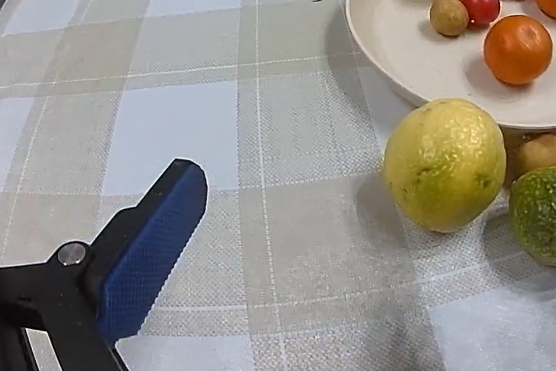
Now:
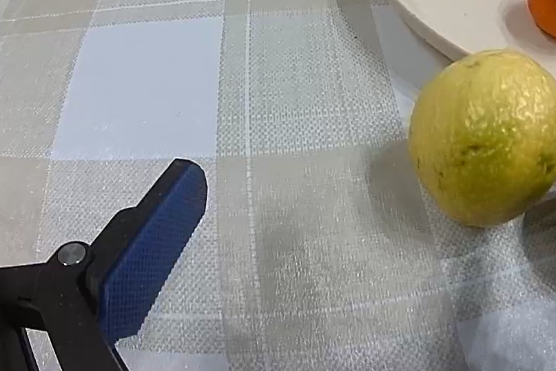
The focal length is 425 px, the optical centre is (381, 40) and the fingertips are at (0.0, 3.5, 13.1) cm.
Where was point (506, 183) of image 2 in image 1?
[452, 196]
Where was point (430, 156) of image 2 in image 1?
[396, 179]
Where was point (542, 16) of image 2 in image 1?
[495, 68]
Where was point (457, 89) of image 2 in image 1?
[413, 129]
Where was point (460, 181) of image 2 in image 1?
[418, 195]
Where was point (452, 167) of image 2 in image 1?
[411, 185]
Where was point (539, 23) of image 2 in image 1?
[494, 73]
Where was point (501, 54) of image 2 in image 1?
[448, 102]
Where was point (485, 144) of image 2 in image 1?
[433, 167]
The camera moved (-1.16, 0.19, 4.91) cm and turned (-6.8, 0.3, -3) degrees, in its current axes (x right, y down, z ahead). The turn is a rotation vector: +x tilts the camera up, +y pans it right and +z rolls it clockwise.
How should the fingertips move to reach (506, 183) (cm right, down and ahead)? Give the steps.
In image 1: (452, 196)
Lens distortion: too large to triangulate
Depth by eye ≈ 11.2 cm
Right of the camera ≈ 3.5 cm
Down from the camera ≈ 4.1 cm
Offset = (right, down, depth) - fingertips = (3.5, 4.1, 11.2) - (0.0, 3.5, 13.1) = (3.5, 0.6, -1.9) cm
Between the fingers? maybe
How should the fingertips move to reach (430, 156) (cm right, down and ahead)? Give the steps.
In image 1: (396, 179)
Lens distortion: small
Corrected for the turn = (396, 179) rotated by (6.8, -0.3, 3) degrees = (388, 126)
Parallax in x = 388 - 430 = -42 px
Pixels from centre = 388 - 381 = 7 px
Depth = (focal length × move right - pixels from centre × move ahead) / parallax = (425 × (-1.16) - 7 × 4.91) / (-42) = (-493 - 34.37) / (-42) = -527.37 / (-42) = 12.6 cm
Right of the camera = (x - centre x) × depth / focal length = (430 - 381) × 12.6 / 425 = 1.5 cm
Down from the camera = (y - centre y) × depth / focal length = (156 - 40) × 12.6 / 425 = 3.4 cm
Offset = (right, down, depth) - fingertips = (1.5, 3.4, 12.6) - (0.0, 3.5, 13.1) = (1.5, -0.1, -0.5) cm
Between the fingers? yes
